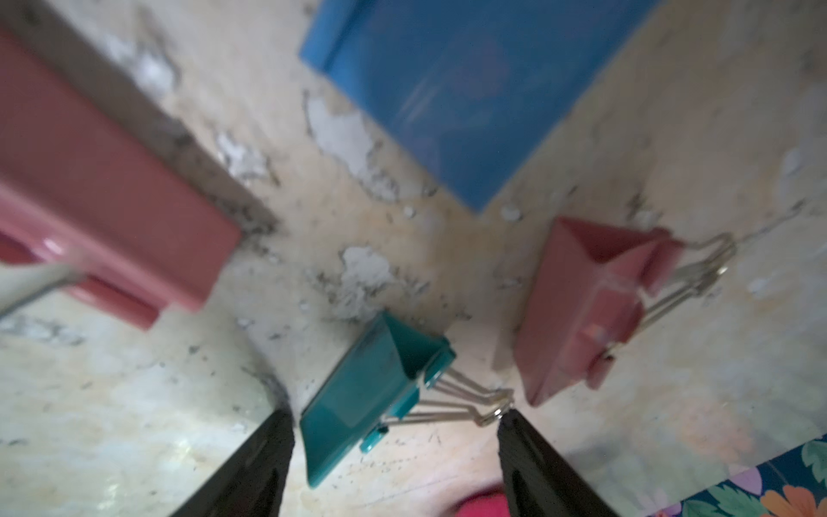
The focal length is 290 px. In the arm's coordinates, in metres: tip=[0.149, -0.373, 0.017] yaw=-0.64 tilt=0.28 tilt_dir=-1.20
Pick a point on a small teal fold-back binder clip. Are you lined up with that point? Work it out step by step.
Small teal fold-back binder clip: at (340, 412)
Where the gripper would land: (395, 399)
Offset right in the image ≈ -0.018 m
Offset up in the image ≈ 0.018 m, after correcting for the viewing angle (in raw pixels, the point is below the landing spot)
Image right, in the arm's axes = (cos(yaw), sin(yaw)) = (cos(-0.64), sin(-0.64)) = (0.802, -0.597)
Image up, in the arm's axes = (-sin(yaw), cos(yaw)) = (0.597, 0.802)
Move = offset right × image right + offset up × image up = -0.018 × (0.802, -0.597) + 0.018 × (0.597, 0.802) = (-0.004, 0.025) m
New position = tip + move = (0.149, -0.373) + (-0.004, 0.025) = (0.145, -0.348) m
Distance to move = √((-0.004)² + 0.025²) = 0.025 m
Lined up (within 0.02 m)? 0.025 ≥ 0.02, so no
